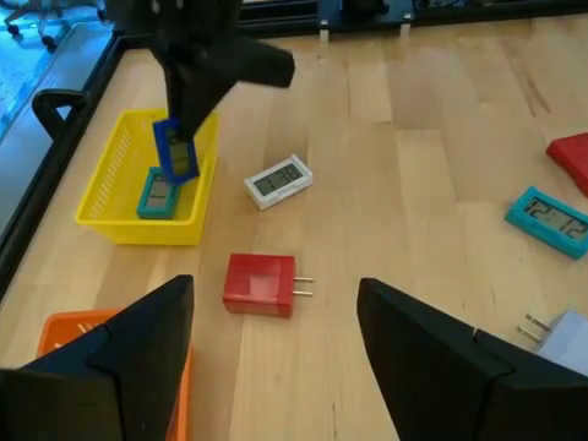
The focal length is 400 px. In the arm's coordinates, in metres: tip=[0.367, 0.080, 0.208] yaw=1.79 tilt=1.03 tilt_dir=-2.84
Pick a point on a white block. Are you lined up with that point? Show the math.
White block: pixel (279, 179)
Going straight down, the gripper lands: below the image
Gap right in the image ≈ 0.005 m
Gap up in the image ≈ 0.234 m
Image right, in the arm's axes = (cos(yaw), sin(yaw)) = (cos(1.79), sin(1.79)) = (-0.217, 0.976)
Image up, in the arm's axes = (-sin(yaw), cos(yaw)) = (-0.976, -0.217)
Move = gap right * image right + gap up * image up = 0.005 * (-0.217, 0.976) + 0.234 * (-0.976, -0.217) = (-0.229, -0.046) m
New position = tip + move = (0.367, 0.080) + (-0.229, -0.046) = (0.138, 0.034) m
Length of the move = sqrt((-0.229)^2 + (-0.046)^2) = 0.234 m
Lined up (within 0.02 m)? 0.234 >= 0.02, so no
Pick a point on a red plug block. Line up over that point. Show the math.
Red plug block: pixel (259, 282)
Going straight down, the gripper lands: below the image
Gap right in the image ≈ -0.020 m
Gap up in the image ≈ 0.113 m
Image right, in the arm's axes = (cos(yaw), sin(yaw)) = (cos(1.79), sin(1.79)) = (-0.217, 0.976)
Image up, in the arm's axes = (-sin(yaw), cos(yaw)) = (-0.976, -0.217)
Move = gap right * image right + gap up * image up = -0.020 * (-0.217, 0.976) + 0.113 * (-0.976, -0.217) = (-0.106, -0.044) m
New position = tip + move = (0.367, 0.080) + (-0.106, -0.044) = (0.261, 0.036) m
Length of the move = sqrt((-0.106)^2 + (-0.044)^2) = 0.115 m
Lined up already (within 0.02 m)? 0.115 >= 0.02, so no
